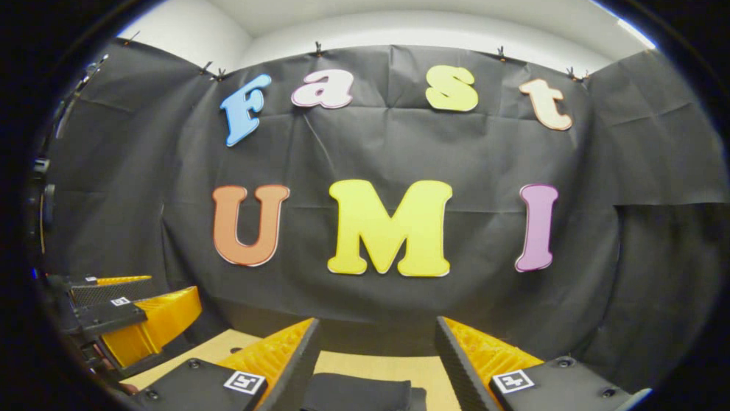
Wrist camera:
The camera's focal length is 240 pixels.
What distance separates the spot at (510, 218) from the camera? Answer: 53.1 cm
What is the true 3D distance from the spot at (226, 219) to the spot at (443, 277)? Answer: 68.9 cm
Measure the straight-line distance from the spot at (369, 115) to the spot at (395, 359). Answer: 79.6 cm
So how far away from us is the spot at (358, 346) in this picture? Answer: 57.5 cm
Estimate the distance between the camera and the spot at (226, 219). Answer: 68.6 cm
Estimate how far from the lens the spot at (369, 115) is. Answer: 63.5 cm
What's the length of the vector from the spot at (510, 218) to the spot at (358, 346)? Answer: 59.2 cm
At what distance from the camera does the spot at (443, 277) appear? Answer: 54.0 cm
